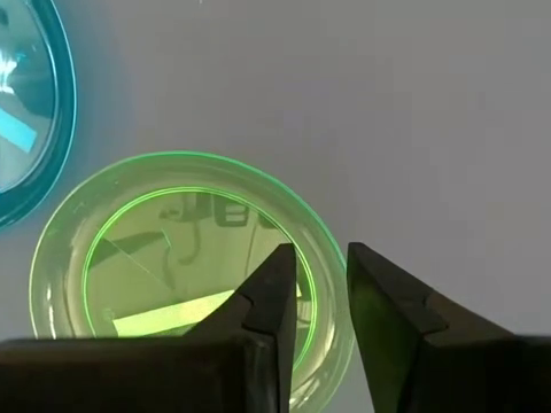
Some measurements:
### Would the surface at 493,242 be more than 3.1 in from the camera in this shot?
Yep

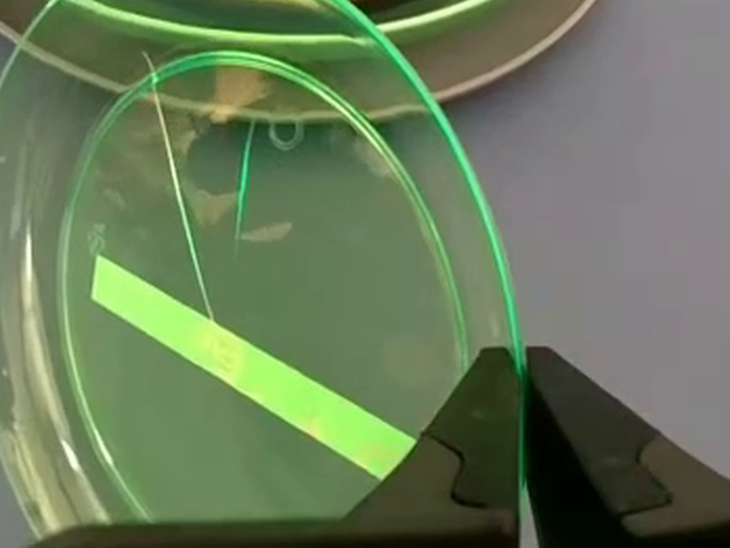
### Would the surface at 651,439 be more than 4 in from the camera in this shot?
Nope

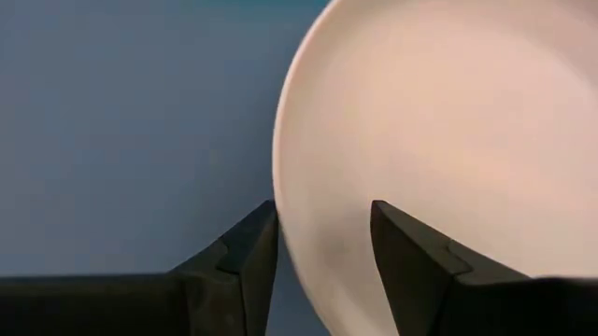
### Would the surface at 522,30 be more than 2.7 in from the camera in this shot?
Yep

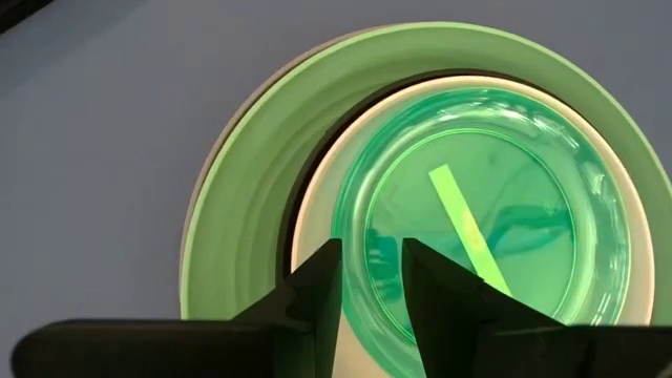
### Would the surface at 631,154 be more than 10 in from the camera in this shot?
Nope

